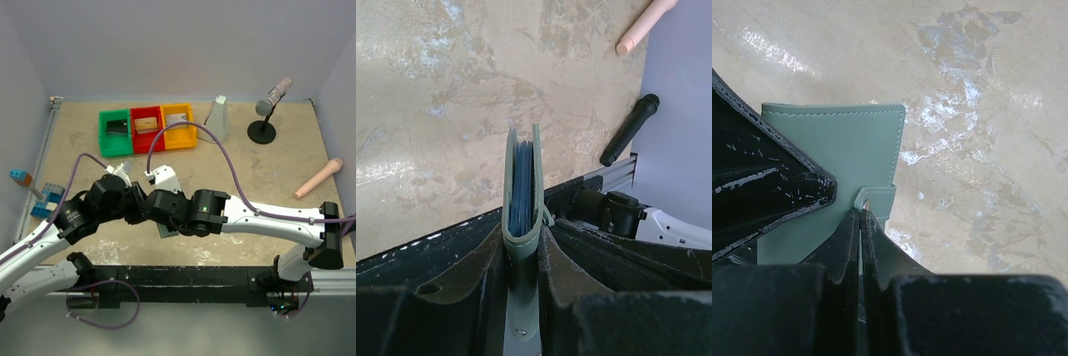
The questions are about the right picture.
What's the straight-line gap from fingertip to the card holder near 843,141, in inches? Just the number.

1.6

